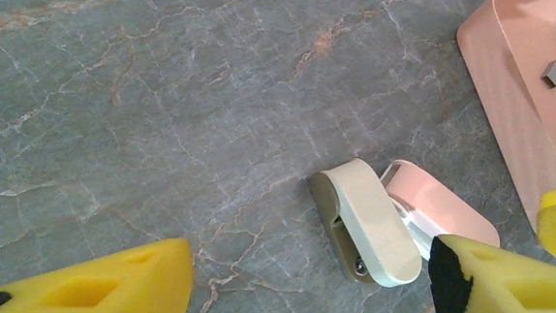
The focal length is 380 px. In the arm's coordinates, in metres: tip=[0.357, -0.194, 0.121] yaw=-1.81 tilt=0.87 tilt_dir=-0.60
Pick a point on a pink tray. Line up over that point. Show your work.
Pink tray: at (533, 24)
Where the gripper would land: (229, 254)
Offset right in the picture ~ 0.240 m
Offset up in the picture ~ 0.180 m
Picture right, in the arm's axes = (cos(yaw), sin(yaw)) = (cos(-1.81), sin(-1.81)) = (-0.237, -0.972)
Picture up, in the arm's axes = (-sin(yaw), cos(yaw)) = (0.972, -0.237)
Move = offset right * picture right + offset up * picture up = 0.240 * (-0.237, -0.972) + 0.180 * (0.972, -0.237) = (0.118, -0.276) m
New position = tip + move = (0.357, -0.194) + (0.118, -0.276) = (0.475, -0.470) m
Length of the move = sqrt(0.118**2 + (-0.276)**2) = 0.300 m
Already lined up (within 0.02 m)? 0.300 >= 0.02, so no
